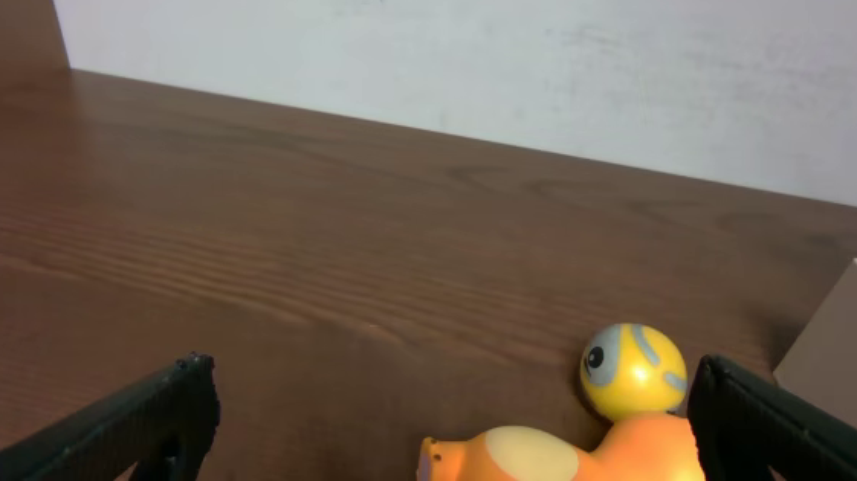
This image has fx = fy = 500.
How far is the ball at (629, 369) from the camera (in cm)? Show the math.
True size ~ 5.6 cm
Edges: (581, 378), (684, 360)
Size in the image = sqrt((684 - 581)**2 + (378 - 360)**2) = 105 px
Distance from the camera = focal length * true size / size in the image = 500 * 5.6 / 105 = 26.7 cm
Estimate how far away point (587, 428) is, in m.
0.287
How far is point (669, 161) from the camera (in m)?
0.601
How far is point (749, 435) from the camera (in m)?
0.079
